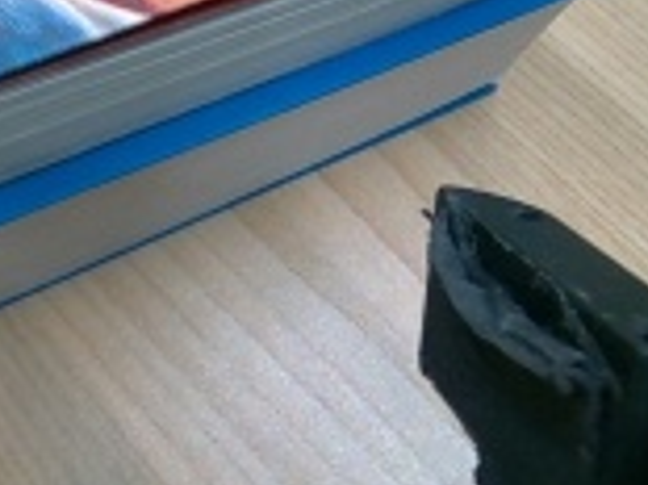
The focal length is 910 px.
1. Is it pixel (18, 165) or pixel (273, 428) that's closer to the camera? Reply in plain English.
Depth-wise, of pixel (18, 165) and pixel (273, 428), the nearer is pixel (18, 165).
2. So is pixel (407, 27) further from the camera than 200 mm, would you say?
No
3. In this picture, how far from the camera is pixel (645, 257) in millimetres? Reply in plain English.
Looking through the camera, pixel (645, 257) is about 192 mm away.
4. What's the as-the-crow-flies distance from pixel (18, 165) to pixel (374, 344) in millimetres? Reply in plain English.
Taking depth into account, pixel (18, 165) and pixel (374, 344) are 73 mm apart.
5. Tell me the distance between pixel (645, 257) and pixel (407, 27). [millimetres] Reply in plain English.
Pixel (407, 27) lies at a distance from pixel (645, 257) of about 71 mm.
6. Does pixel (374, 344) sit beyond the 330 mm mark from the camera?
No
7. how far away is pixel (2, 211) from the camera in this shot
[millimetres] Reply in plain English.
The range from the camera to pixel (2, 211) is 116 mm.
